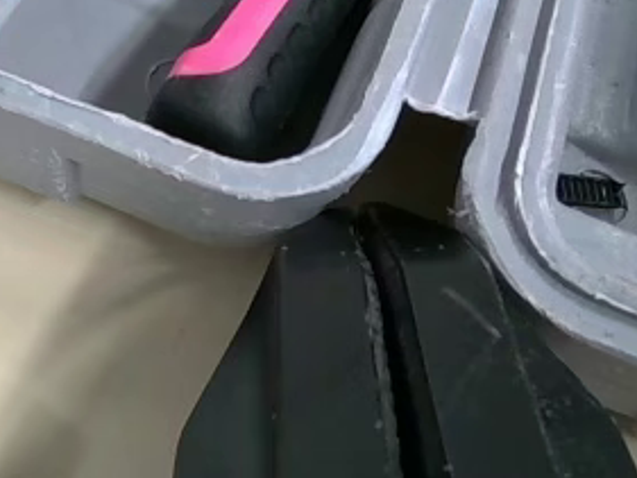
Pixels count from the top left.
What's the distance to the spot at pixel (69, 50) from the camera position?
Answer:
10.1 cm.
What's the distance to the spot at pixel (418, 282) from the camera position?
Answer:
7.3 cm.
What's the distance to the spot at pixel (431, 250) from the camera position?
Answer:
7.7 cm.
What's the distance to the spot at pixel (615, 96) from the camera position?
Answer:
11.1 cm.
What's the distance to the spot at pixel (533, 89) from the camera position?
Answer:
8.4 cm.
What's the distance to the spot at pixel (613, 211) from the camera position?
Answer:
10.5 cm.
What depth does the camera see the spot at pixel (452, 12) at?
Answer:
About 8.7 cm from the camera.
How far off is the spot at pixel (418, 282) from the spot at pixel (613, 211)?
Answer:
They're about 4.1 cm apart.
